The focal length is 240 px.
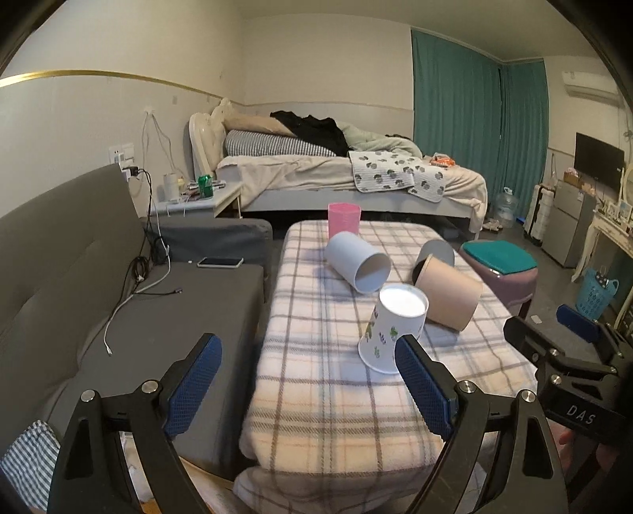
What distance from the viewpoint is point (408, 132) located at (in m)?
2.512

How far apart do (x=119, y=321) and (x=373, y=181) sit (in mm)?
1491

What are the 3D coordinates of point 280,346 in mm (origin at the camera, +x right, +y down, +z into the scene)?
(-32, 90, 280)

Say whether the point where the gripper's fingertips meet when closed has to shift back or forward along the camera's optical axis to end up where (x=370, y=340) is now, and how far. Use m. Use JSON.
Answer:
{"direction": "forward", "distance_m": 0.113}

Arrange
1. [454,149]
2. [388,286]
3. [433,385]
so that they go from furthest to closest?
[454,149], [388,286], [433,385]

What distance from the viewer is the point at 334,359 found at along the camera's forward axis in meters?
0.262

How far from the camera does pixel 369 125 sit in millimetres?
2488

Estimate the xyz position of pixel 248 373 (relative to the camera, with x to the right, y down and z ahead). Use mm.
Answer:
(-145, 255, 555)

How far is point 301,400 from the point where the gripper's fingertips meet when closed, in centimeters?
12.8

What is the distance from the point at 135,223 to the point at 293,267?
702 mm

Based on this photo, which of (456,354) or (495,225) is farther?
(495,225)

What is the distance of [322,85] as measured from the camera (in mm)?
2248

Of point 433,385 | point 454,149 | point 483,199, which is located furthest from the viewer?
point 454,149

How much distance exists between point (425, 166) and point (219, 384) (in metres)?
1.680

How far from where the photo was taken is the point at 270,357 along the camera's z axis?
10.42 inches

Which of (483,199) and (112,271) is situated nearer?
(112,271)

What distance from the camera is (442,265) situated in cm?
28.5

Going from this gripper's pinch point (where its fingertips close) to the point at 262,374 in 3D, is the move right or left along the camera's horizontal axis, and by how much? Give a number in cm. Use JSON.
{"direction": "left", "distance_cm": 4.8}

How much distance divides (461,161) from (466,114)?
702mm

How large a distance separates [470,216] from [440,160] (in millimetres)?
489

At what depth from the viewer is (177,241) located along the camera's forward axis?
834 millimetres

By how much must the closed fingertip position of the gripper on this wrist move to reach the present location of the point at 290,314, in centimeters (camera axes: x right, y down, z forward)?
(-2.2, 2.5, 19.8)

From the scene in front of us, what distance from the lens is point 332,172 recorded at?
1.442 m

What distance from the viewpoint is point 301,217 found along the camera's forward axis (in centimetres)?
184.2

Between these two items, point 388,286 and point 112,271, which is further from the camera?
point 112,271

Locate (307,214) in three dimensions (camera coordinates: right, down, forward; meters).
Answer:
(0.006, -0.417, 1.794)

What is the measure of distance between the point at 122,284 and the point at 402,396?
829 millimetres
